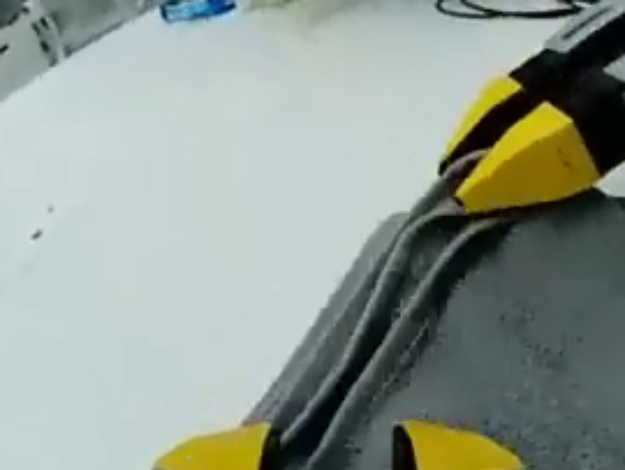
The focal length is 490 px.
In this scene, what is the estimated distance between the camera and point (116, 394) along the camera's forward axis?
0.725 ft

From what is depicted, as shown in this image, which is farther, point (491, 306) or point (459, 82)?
point (459, 82)

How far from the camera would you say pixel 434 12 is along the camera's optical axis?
51.2 centimetres

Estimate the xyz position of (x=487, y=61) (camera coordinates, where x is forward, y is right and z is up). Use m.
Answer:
(0.388, 0.150, 0.150)

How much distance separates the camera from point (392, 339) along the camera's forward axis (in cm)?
15.1

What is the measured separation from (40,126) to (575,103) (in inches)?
24.80

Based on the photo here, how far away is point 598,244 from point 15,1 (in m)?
3.531

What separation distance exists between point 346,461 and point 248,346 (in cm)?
10.7

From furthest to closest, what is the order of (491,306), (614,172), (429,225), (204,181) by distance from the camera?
(204,181), (614,172), (429,225), (491,306)

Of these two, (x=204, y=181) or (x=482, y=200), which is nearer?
(x=482, y=200)

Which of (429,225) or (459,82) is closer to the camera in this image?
(429,225)

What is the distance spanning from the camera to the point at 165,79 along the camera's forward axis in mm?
552

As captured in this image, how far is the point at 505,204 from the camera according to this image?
16.6 cm

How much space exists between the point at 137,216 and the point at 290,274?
144 millimetres

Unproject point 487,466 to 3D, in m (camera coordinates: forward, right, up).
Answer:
(0.084, 0.033, -0.046)

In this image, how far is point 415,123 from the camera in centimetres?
33.6

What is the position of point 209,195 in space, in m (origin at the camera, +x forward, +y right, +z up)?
(0.331, -0.071, 0.026)

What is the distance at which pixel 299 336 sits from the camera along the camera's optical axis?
222 mm

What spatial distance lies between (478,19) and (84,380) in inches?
19.32

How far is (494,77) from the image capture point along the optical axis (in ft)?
1.193

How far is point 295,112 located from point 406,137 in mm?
109

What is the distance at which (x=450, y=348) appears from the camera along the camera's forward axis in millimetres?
149

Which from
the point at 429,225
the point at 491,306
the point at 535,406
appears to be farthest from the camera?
the point at 429,225
